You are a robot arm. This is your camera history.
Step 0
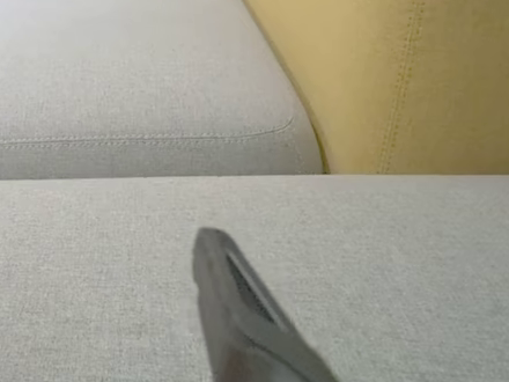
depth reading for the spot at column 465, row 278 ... 34.8 cm.
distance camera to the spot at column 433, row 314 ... 31.6 cm.
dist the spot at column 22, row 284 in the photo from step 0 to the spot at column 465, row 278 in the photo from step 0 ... 23.8 cm.
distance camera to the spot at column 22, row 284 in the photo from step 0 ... 29.8 cm.
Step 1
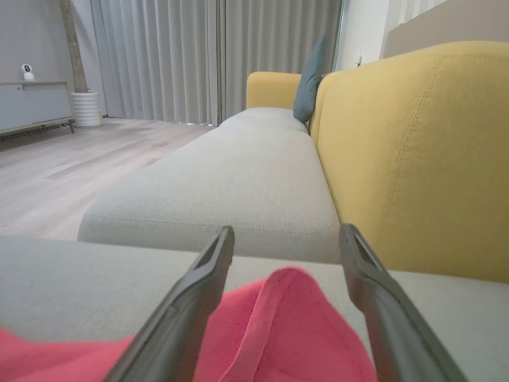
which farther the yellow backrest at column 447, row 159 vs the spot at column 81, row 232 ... The spot at column 81, row 232.
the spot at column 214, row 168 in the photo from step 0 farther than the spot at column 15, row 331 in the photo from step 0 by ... 34.4 cm.
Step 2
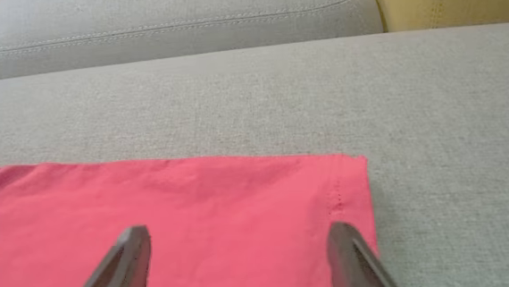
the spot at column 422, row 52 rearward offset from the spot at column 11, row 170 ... 10.1 cm.
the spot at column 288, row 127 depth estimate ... 26.7 cm.
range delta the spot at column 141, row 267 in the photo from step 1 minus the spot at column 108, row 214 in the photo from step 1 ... -21.8 cm.
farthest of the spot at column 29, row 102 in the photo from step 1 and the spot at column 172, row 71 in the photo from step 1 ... The spot at column 172, row 71 in the photo from step 1.
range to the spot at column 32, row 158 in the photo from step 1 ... 203.0 cm.
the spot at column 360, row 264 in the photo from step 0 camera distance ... 34.8 cm.
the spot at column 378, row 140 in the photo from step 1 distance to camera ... 43.1 cm.
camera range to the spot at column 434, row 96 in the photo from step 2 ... 28.3 cm.
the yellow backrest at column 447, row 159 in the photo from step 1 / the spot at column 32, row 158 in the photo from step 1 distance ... 252.1 cm.
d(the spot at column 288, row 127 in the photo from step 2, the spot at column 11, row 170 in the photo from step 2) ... 16.1 cm.
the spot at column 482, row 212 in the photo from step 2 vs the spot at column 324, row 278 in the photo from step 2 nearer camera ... The spot at column 324, row 278 in the photo from step 2.
